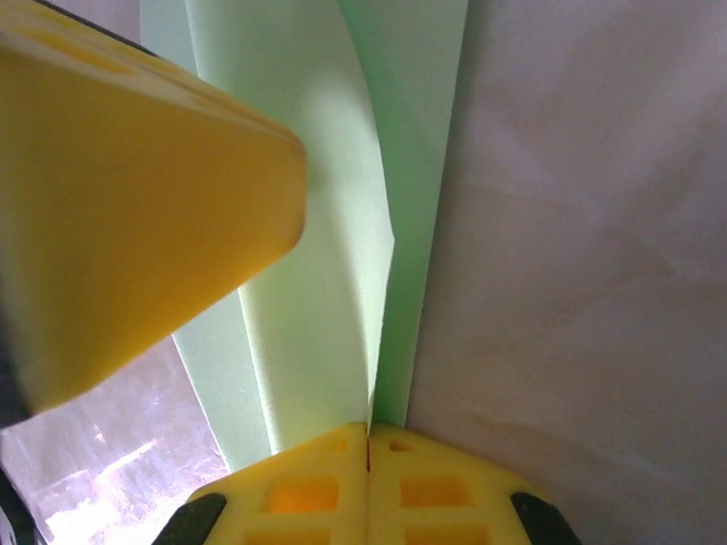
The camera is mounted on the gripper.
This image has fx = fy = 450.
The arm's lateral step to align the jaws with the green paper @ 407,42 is 7mm right.
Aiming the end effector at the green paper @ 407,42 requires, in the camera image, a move up.
